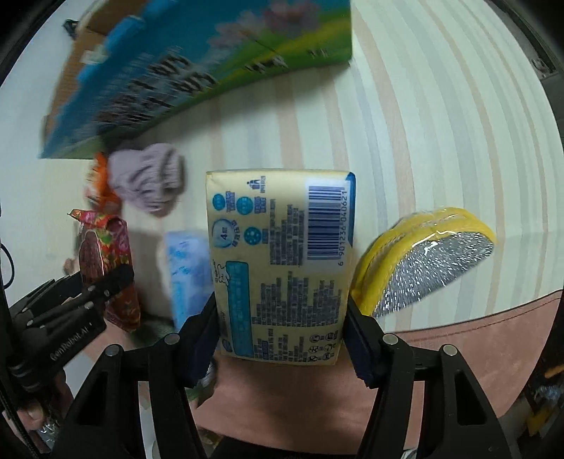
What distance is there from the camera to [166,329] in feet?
0.571

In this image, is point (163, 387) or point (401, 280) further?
point (401, 280)

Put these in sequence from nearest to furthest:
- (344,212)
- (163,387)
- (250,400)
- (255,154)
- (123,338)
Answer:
(163,387) → (344,212) → (255,154) → (250,400) → (123,338)

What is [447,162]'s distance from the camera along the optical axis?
3.88 inches

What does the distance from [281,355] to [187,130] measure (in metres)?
0.165

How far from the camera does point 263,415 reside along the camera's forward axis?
0.556 feet

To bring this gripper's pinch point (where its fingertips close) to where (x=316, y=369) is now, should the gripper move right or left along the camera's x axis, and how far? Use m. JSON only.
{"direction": "right", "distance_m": 0.027}

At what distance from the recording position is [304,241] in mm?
77

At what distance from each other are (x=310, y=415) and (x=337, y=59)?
28.8 cm

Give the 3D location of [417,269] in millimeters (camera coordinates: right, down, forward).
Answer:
(80, 17, 108)

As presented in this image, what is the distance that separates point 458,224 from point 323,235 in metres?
0.093

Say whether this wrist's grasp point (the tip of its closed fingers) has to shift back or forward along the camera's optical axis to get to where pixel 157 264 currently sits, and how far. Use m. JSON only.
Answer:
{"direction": "forward", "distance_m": 0.041}

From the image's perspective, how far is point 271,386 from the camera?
0.158 m

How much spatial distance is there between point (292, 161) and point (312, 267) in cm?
7.4

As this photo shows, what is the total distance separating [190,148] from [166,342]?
0.441 feet

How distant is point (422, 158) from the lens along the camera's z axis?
104 mm

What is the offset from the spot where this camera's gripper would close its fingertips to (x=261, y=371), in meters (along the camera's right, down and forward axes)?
(-0.017, 0.073, 0.028)

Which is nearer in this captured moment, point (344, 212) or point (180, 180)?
point (344, 212)

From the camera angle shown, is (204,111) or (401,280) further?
(204,111)

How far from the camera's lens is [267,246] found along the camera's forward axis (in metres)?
0.079

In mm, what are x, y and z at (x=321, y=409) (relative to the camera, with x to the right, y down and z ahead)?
(37, 151, 149)

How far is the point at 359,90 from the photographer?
107 mm

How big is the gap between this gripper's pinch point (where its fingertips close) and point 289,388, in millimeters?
92

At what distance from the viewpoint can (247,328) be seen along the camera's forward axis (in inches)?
3.56

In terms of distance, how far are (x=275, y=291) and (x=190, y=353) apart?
0.134ft

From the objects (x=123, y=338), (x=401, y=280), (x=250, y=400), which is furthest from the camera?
(x=123, y=338)

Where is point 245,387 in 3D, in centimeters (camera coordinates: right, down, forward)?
(-3.2, 13.6, 16.6)
